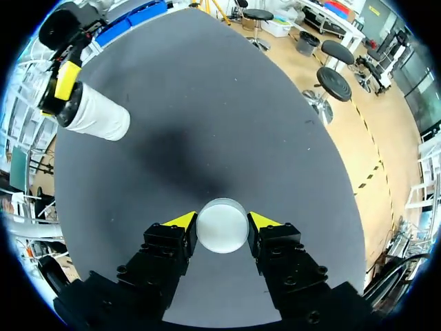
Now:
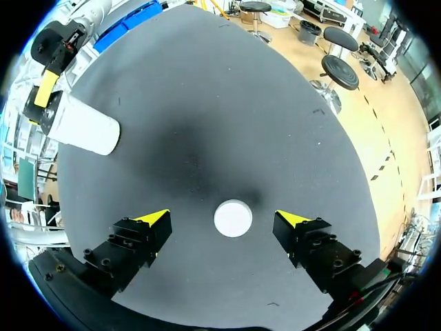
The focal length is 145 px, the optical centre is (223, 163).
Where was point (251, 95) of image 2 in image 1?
[247, 103]
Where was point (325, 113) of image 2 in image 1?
[315, 123]
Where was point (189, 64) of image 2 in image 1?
[191, 67]
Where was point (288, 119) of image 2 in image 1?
[280, 128]
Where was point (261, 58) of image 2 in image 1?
[259, 68]
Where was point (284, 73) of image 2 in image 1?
[280, 84]
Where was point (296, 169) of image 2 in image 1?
[284, 173]
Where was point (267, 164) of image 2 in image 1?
[257, 167]
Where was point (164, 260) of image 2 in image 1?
hidden
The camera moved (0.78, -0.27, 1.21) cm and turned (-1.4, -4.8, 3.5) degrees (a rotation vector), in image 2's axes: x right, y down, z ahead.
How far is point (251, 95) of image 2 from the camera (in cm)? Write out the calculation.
In image 1: (247, 103)
Lens distortion: too large to triangulate
Depth ≈ 17.6 cm
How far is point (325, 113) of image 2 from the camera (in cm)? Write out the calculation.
In image 1: (315, 123)
Lens distortion: too large to triangulate
Depth ≈ 15.7 cm
